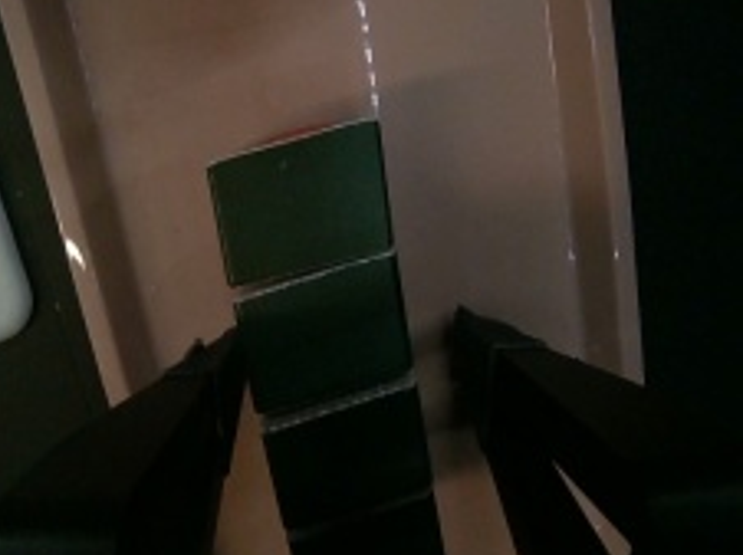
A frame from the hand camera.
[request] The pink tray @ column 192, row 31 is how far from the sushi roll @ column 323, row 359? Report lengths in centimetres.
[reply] 7.6 centimetres.
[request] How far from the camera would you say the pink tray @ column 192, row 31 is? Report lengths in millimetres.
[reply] 139 millimetres.
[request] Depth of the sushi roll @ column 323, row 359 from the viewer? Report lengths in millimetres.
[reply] 120 millimetres.
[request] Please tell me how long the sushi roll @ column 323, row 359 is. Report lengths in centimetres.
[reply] 3.6 centimetres.
